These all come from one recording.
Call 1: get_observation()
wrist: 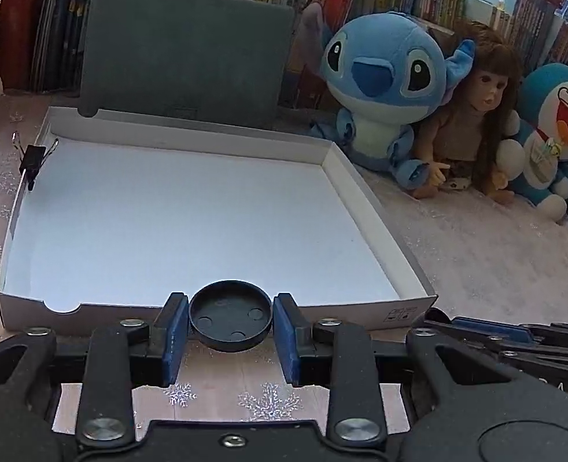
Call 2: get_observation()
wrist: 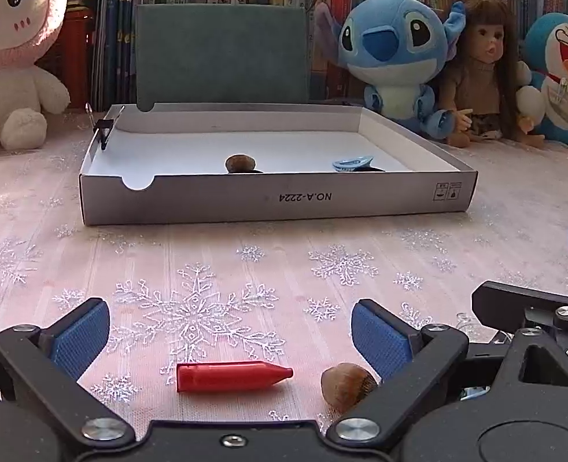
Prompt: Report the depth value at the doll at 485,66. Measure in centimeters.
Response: 55.4

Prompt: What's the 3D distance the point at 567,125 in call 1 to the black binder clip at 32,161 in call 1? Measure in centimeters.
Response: 70.9

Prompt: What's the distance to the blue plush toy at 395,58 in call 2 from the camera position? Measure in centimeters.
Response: 48.7

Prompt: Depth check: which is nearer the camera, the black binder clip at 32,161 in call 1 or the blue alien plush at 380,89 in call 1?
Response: black binder clip

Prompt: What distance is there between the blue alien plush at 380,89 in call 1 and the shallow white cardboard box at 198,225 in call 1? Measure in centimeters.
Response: 24.3

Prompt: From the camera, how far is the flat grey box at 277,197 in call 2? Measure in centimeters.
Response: 28.5

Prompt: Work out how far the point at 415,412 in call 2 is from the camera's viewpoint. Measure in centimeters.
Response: 7.0

